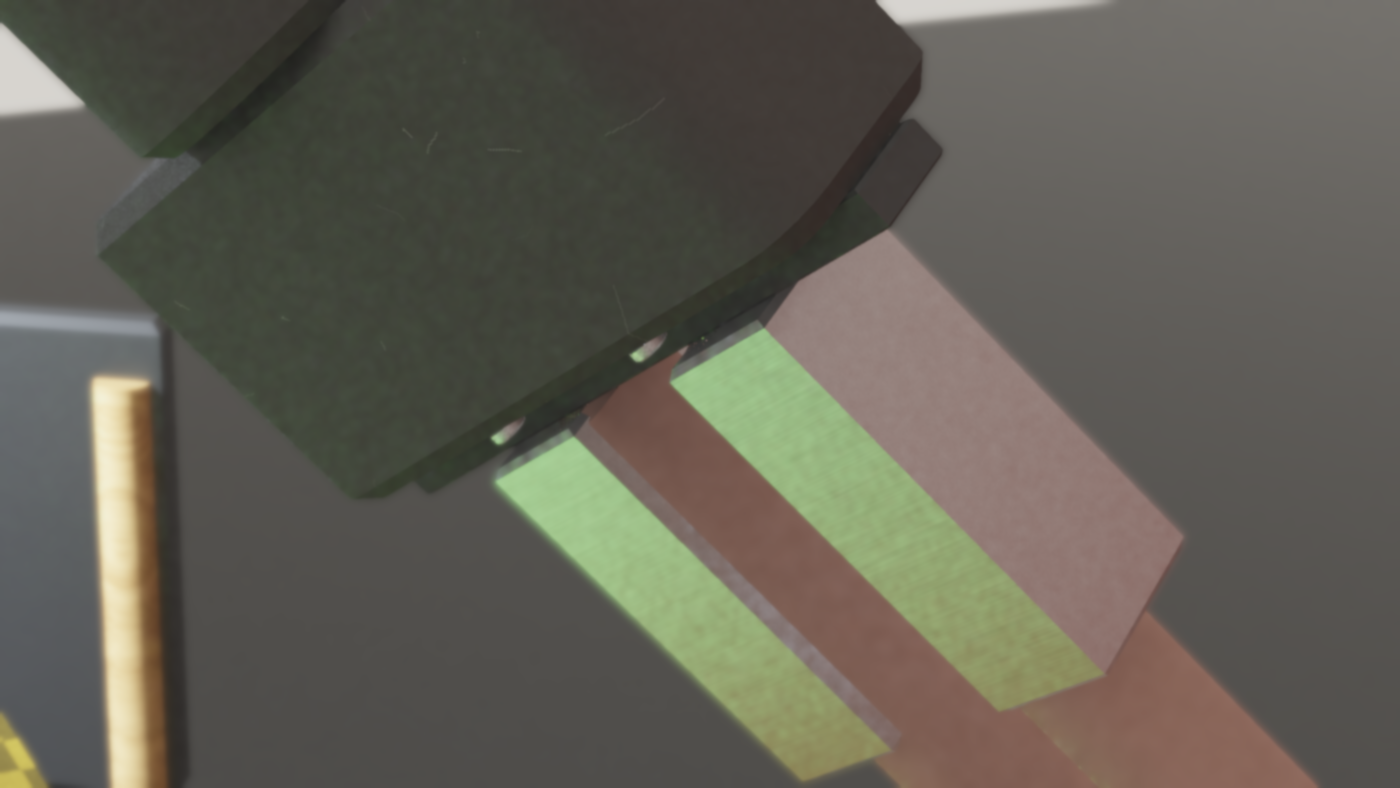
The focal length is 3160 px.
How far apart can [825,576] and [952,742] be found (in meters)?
0.028

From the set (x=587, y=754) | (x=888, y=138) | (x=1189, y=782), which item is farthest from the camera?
(x=587, y=754)

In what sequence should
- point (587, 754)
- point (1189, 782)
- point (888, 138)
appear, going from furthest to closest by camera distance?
point (587, 754), point (1189, 782), point (888, 138)

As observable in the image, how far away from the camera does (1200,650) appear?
3.230 m

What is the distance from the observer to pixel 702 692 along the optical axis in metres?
3.114

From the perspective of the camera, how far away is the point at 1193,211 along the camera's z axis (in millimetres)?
4656

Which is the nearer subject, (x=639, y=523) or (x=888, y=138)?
(x=888, y=138)

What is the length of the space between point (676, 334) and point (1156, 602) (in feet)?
9.862

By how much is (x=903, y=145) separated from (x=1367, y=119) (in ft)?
16.193

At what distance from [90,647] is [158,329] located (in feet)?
0.590

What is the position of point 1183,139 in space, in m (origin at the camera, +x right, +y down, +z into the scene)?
(0.769, -0.405, 5.019)

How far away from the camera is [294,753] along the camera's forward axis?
2973 mm

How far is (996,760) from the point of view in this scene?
0.418 m

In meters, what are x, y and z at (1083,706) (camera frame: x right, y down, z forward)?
(0.047, 0.038, 0.389)

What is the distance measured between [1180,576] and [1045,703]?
120.37 inches

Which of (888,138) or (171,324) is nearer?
(888,138)

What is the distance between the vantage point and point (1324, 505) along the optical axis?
3.602 m

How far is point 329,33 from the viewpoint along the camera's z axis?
359 mm

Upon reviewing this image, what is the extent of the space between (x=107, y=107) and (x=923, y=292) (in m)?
0.099

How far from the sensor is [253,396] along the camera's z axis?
0.417 metres

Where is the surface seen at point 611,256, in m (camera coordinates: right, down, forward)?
(-0.010, -0.016, 0.358)

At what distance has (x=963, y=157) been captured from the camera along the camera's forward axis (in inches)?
192.76
